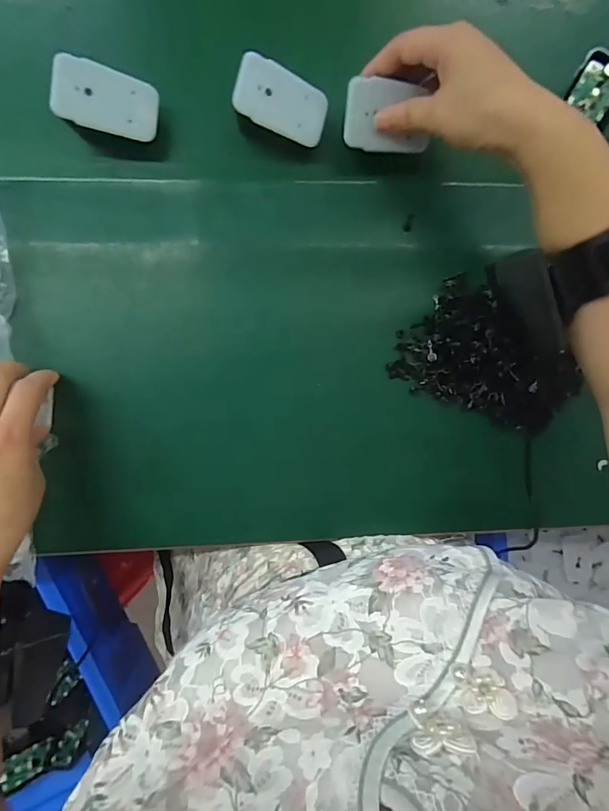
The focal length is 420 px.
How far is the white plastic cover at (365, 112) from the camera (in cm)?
31.1
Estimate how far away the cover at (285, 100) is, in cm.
31.1
